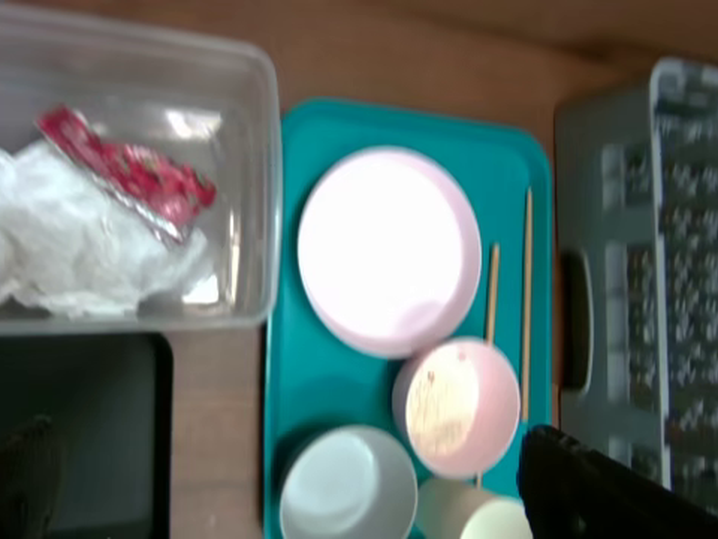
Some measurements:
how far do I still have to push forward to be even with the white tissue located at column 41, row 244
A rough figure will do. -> approximately 243 mm
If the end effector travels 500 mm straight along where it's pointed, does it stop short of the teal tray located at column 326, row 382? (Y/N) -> N
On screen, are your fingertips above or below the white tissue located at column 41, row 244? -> below
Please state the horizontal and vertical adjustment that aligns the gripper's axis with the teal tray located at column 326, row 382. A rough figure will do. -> right: 31 mm and down: 209 mm
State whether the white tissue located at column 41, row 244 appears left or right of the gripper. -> left
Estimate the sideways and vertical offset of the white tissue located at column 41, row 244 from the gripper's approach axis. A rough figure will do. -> left: 177 mm and down: 61 mm
